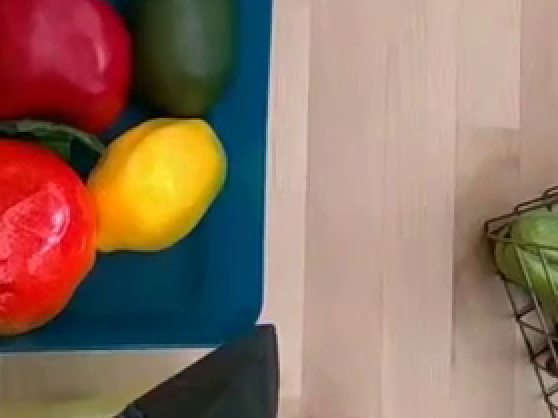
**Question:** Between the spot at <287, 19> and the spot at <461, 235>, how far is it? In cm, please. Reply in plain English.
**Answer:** Just about 15.4 centimeters.

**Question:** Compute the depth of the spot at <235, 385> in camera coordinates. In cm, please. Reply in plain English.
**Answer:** Looks like 8.0 centimeters.

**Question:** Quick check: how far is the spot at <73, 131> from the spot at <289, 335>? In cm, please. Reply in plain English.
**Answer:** ~14.5 centimeters

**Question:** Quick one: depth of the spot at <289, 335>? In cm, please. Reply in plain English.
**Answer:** The depth is 33.8 centimeters.

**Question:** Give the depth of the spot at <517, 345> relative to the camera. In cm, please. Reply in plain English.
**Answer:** Somewhere near 37.3 centimeters.

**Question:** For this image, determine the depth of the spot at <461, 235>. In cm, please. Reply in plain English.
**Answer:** Estimated at 36.7 centimeters.

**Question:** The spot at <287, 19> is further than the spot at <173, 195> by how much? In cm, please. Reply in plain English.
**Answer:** Roughly 7.0 centimeters.

